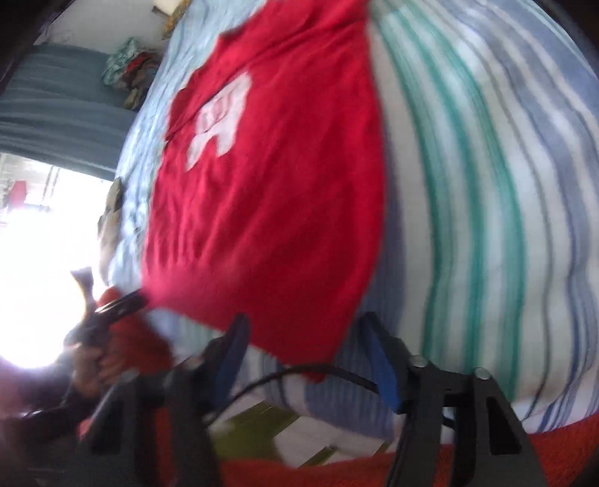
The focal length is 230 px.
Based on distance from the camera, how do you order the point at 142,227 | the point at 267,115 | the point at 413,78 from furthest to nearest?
the point at 142,227
the point at 267,115
the point at 413,78

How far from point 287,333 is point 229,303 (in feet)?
0.191

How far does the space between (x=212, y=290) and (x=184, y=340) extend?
0.096 metres

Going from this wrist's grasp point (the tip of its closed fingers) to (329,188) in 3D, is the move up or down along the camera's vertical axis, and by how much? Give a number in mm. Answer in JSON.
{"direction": "up", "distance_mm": 77}

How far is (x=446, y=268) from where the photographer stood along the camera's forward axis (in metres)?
0.094

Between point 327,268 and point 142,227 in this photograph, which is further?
point 142,227

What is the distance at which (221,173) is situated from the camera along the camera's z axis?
0.667ft

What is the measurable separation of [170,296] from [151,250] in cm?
10.7

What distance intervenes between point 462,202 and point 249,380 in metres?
0.178

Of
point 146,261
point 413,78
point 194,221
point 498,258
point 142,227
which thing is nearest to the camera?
point 498,258

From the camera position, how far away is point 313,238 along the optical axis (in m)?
0.136

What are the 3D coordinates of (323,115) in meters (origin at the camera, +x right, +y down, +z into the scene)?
(0.015, -0.099, 0.142)

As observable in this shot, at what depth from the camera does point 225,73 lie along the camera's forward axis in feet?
0.799

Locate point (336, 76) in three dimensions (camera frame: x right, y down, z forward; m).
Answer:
(0.027, -0.139, 0.138)

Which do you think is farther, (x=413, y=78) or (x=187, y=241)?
(x=187, y=241)

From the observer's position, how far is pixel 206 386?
0.217 ft

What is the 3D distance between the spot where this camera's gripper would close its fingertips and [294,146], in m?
0.118

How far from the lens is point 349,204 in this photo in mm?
125

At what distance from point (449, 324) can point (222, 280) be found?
6.28 inches

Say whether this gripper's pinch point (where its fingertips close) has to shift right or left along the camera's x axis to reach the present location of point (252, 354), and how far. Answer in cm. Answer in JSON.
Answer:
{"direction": "left", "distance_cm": 3.7}

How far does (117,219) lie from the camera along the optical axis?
601mm

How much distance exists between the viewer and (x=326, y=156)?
0.137 meters

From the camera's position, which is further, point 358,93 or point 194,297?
point 194,297

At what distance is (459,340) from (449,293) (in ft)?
0.077

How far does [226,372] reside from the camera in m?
0.079

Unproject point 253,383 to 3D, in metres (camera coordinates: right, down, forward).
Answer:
(-0.035, 0.093, 0.147)

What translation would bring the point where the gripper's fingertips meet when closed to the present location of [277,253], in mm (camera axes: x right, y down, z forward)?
(-17, -38, 20)
